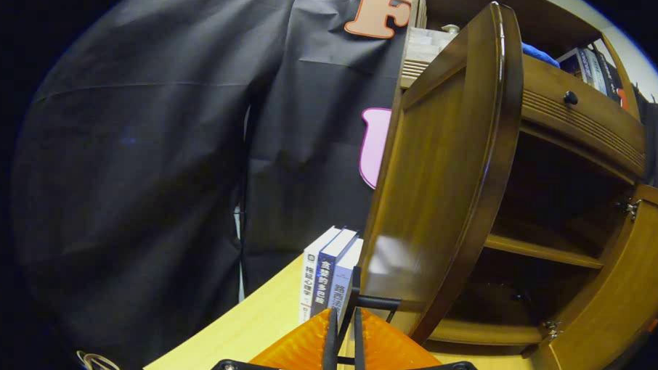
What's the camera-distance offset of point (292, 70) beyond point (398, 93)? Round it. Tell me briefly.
Roughly 31cm farther from the camera.
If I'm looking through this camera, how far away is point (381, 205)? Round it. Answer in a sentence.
It's roughly 35cm from the lens.
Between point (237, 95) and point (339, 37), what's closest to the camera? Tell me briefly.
Looks like point (237, 95).
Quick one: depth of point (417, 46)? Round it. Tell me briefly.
Close to 29cm.
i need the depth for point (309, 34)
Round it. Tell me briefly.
Around 63cm.
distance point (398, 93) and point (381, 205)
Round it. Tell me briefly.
approx 20cm
